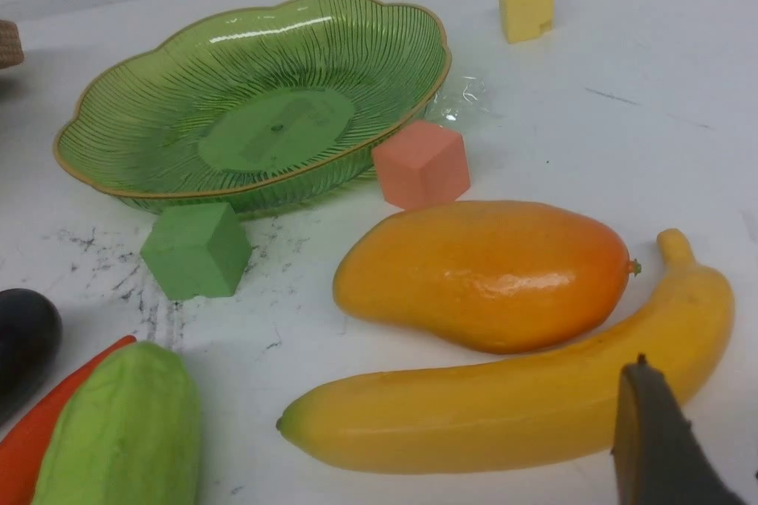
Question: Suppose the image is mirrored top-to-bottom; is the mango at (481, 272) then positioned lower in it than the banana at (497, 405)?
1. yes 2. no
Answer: 1.

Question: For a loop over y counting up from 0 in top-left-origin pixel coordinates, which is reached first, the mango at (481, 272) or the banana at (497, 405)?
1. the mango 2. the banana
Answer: 1.

